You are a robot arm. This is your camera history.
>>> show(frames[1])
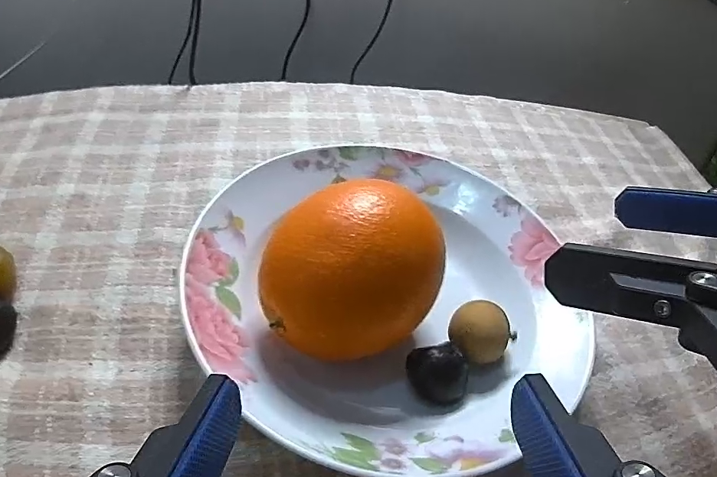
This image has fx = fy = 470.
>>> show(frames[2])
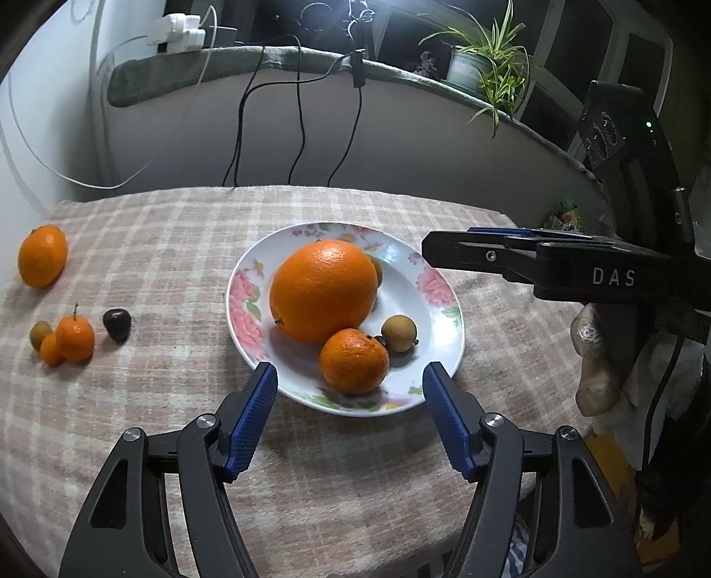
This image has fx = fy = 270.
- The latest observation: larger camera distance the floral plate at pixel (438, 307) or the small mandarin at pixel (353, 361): the floral plate
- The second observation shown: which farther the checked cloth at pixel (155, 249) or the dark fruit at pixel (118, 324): the checked cloth
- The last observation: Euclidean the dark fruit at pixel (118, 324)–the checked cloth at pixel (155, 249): 10 cm
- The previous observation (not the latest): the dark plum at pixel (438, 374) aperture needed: 2 cm
